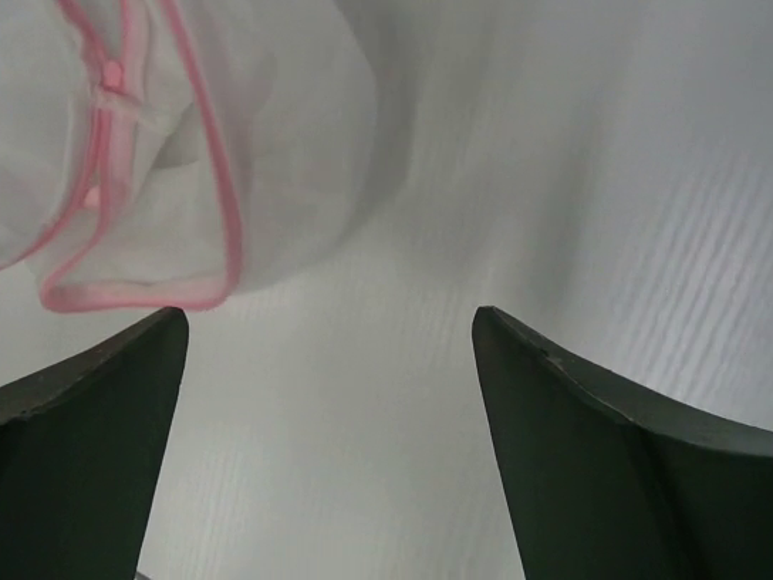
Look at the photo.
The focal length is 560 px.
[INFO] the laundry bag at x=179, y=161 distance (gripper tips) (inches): 5
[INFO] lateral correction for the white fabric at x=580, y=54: right
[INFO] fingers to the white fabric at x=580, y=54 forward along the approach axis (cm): 10
